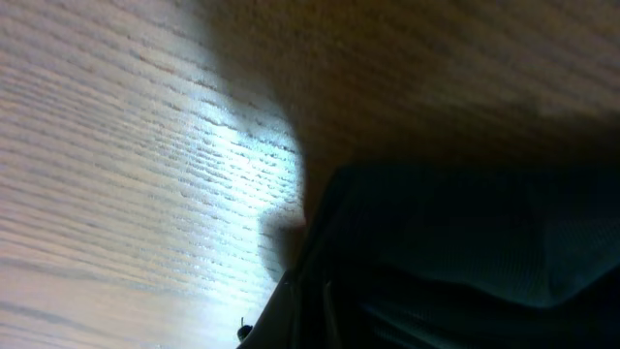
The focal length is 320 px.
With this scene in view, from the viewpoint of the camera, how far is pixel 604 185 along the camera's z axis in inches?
3.38

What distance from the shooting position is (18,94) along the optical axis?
3.23 inches

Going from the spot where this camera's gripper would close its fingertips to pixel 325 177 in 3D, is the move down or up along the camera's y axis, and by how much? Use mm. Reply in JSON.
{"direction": "up", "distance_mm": 33}

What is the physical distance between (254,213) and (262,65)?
0.051 metres

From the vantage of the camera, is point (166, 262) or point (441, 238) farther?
point (166, 262)

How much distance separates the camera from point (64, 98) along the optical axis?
0.082 meters

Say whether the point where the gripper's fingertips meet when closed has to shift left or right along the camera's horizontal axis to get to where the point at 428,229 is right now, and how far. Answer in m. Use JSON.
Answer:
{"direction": "right", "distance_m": 0.036}

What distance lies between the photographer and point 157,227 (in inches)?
4.45

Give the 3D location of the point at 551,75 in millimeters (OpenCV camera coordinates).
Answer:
(57, -24, 74)

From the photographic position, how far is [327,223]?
99 mm

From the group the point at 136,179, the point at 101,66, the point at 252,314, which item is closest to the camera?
the point at 101,66

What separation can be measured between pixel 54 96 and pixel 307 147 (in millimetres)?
68

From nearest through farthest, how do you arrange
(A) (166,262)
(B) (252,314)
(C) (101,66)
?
(C) (101,66) → (A) (166,262) → (B) (252,314)

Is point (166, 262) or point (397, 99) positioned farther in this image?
point (166, 262)

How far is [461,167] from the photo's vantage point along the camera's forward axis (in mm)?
90

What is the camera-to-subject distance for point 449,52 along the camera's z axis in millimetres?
72

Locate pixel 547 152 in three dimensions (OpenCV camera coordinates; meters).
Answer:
(0.066, -0.006, 0.087)

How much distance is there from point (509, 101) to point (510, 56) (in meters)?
0.012

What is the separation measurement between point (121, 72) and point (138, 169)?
0.102ft

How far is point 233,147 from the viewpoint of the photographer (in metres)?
0.090

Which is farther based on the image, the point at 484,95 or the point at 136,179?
the point at 136,179

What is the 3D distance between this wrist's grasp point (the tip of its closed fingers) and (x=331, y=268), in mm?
11

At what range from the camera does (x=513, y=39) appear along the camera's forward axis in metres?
0.069

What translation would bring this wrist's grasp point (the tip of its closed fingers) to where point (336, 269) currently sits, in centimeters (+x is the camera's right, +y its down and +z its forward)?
(0.9, -0.3, 0.8)

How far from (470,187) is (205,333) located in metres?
0.149

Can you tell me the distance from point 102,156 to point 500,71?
0.111 metres

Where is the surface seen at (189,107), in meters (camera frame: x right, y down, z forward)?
(-0.032, -0.018, 0.083)
